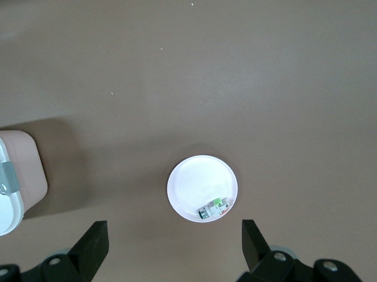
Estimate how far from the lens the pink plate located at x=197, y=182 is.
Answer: About 60.8 centimeters.
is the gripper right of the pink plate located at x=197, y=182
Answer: No.
